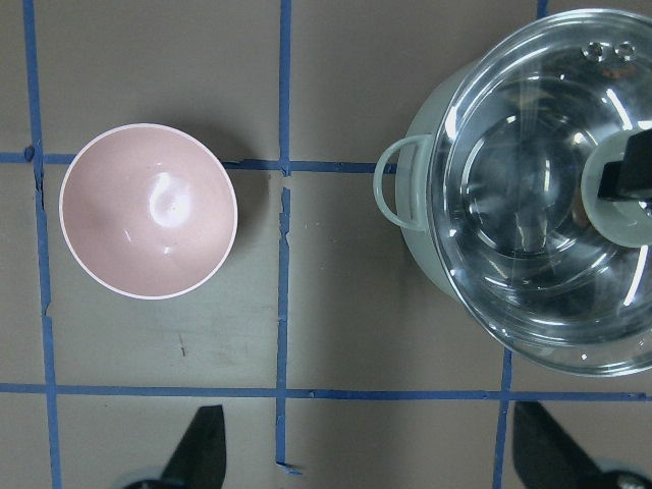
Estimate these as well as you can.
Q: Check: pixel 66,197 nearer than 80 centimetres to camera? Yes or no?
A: Yes.
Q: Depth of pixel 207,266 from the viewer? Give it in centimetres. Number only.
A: 41.6
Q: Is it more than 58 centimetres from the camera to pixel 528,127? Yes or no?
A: No.
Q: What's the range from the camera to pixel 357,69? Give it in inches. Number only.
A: 17.6
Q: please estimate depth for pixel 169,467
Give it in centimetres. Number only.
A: 11.3
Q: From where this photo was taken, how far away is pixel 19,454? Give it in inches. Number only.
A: 19.5
